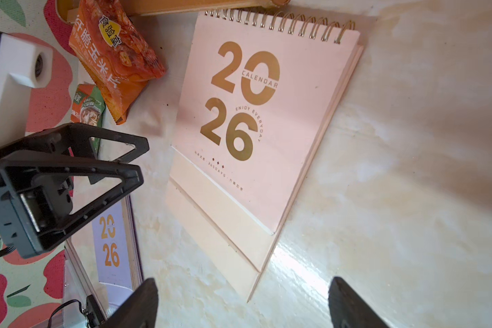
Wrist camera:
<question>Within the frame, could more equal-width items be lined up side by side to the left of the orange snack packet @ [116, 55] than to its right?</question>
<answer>No</answer>
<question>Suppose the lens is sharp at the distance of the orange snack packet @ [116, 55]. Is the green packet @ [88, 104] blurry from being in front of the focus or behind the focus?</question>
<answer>Behind the focus</answer>
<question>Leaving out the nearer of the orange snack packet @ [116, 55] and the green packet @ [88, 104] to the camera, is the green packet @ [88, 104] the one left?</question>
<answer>Yes</answer>
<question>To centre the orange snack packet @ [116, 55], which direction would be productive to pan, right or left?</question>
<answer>Left</answer>
